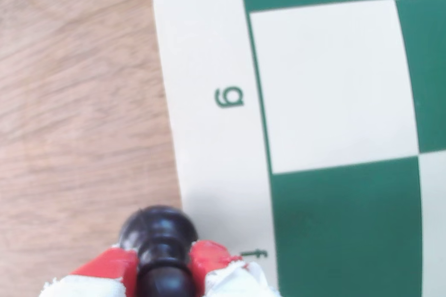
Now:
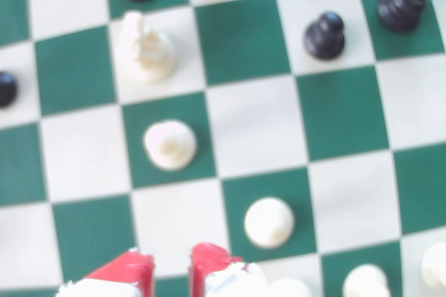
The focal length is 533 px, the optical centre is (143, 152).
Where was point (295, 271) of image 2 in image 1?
out of view
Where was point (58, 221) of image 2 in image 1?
out of view
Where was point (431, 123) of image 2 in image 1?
out of view
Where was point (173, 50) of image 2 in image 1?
out of view
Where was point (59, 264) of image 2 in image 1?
out of view
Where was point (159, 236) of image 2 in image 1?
out of view
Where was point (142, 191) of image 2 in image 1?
out of view
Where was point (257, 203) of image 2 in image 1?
out of view
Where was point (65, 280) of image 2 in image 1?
out of view
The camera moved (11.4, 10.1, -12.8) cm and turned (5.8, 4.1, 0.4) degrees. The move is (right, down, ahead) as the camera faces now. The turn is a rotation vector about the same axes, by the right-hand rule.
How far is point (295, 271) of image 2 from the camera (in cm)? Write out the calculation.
Same point in image 1: out of view, so can't triangulate
Estimated depth ~ 20.5 cm
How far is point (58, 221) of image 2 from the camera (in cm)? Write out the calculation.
Same point in image 1: out of view, so can't triangulate
Estimated depth ~ 23.0 cm
